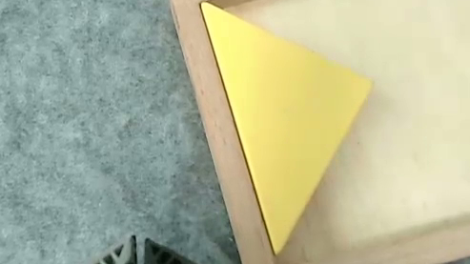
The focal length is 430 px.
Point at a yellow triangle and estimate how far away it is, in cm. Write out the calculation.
Location: (284, 103)
Edges: (237, 129), (369, 89)
Apparent span = sqrt((369 - 237)**2 + (129 - 89)**2) = 138 px
True span ~ 4.3 cm
Distance = focal length * true span / apparent span = 430 * 4.3 / 138 = 13.4 cm
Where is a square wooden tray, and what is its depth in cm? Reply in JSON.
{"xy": [227, 151], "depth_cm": 13.9}
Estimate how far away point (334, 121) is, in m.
0.135
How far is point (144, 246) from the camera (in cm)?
13.7
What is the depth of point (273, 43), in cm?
14.2
